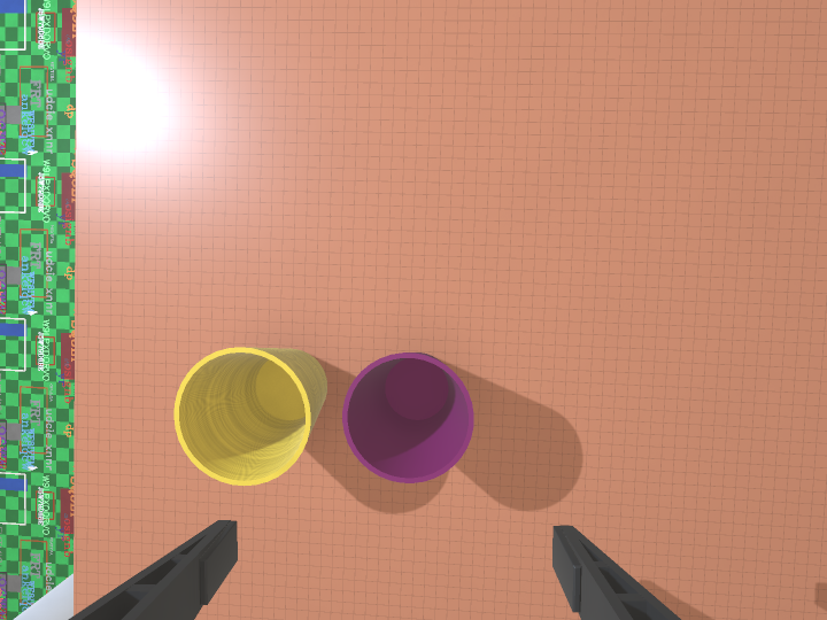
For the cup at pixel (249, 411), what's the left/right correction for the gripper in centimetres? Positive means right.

-11.5

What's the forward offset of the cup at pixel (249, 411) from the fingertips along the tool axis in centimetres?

20.5

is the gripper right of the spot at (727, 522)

No

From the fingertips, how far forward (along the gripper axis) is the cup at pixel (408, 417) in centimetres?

21.8

